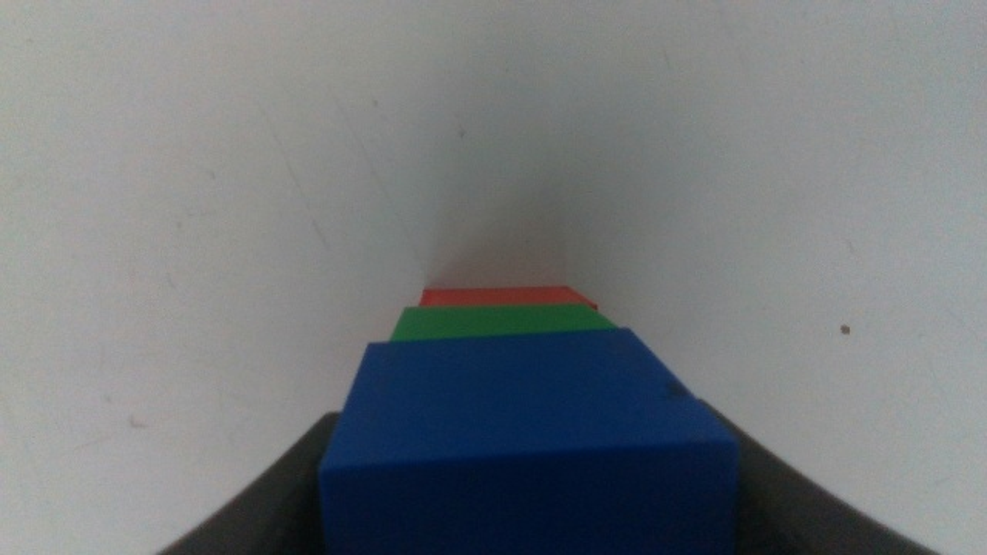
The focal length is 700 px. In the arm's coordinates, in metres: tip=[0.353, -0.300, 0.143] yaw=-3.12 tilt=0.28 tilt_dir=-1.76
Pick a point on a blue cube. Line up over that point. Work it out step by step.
Blue cube: pixel (526, 444)
Spot straight below the gripper: (523, 448)
Error right in the image ≈ -0.001 m
Error up in the image ≈ 0.006 m
Image right, in the arm's axes = (cos(yaw), sin(yaw)) = (cos(-3.12), sin(-3.12)) = (-1.000, -0.022)
Image up, in the arm's axes = (-sin(yaw), cos(yaw)) = (0.022, -1.000)
Move = error right × image right + error up × image up = -0.001 × (-1.000, -0.022) + 0.006 × (0.022, -1.000) = (0.001, -0.006) m
Target = tip + move = (0.353, -0.300) + (0.001, -0.006) = (0.354, -0.306) m
Distance to move = √(0.001² + (-0.006)²) = 0.006 m
Lined up already (within 0.02 m)? 0.006 < 0.02, so yes
